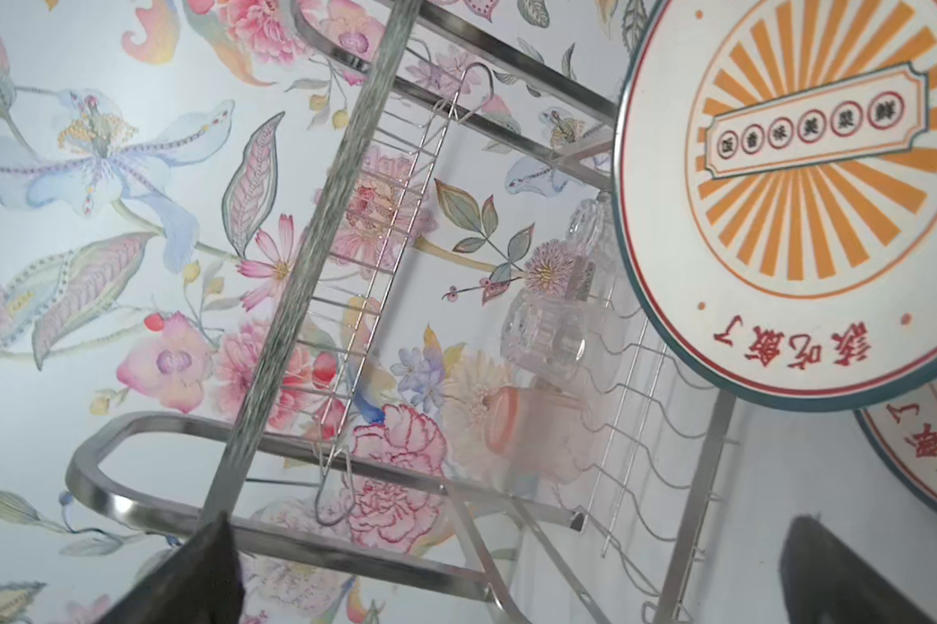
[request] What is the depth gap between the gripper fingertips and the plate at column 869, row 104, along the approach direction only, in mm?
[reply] Approximately 146 mm.
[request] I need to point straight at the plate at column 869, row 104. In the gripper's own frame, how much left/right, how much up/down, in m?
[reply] Right: 0.138 m; up: 0.035 m.
